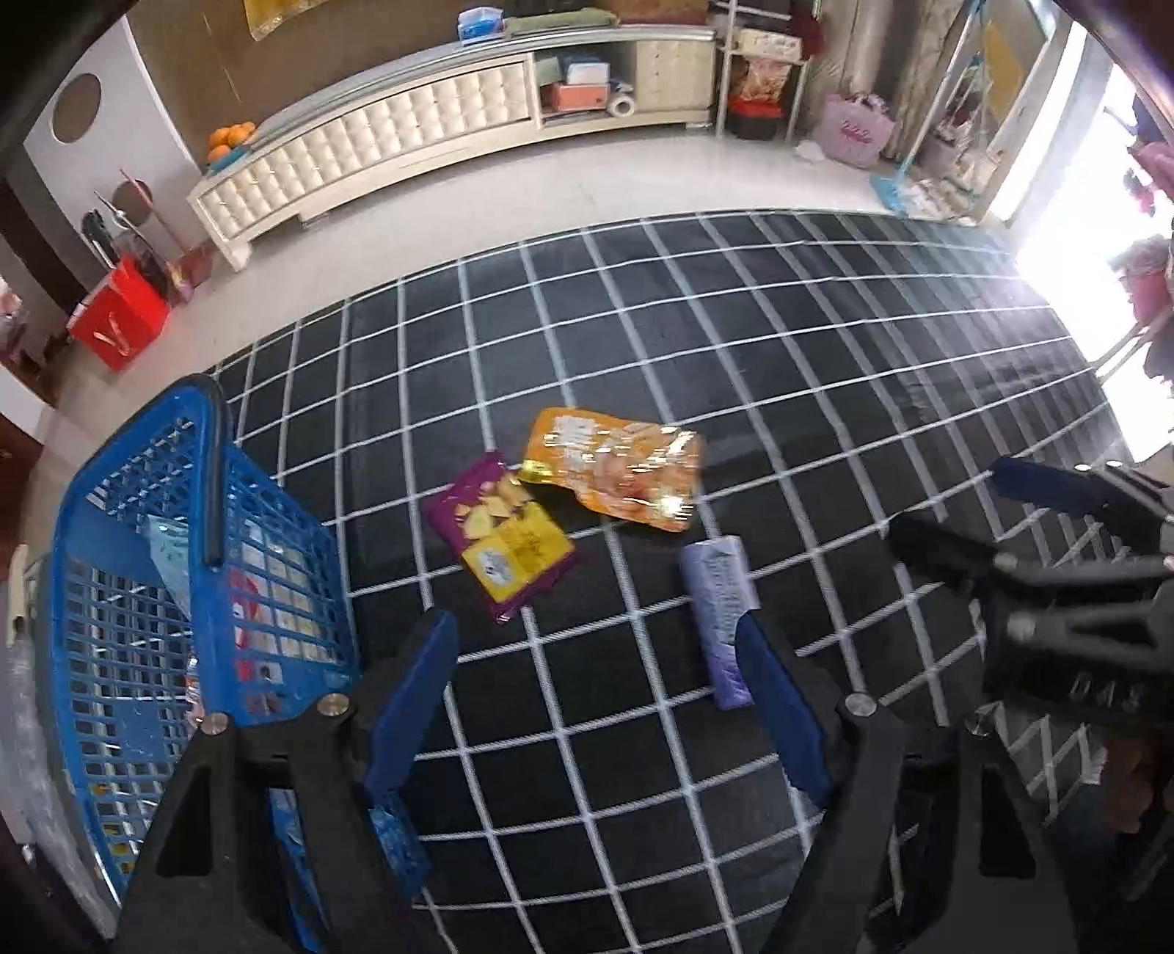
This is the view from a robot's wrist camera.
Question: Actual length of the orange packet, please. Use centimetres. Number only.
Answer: 9.3

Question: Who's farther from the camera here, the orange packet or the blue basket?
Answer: orange packet

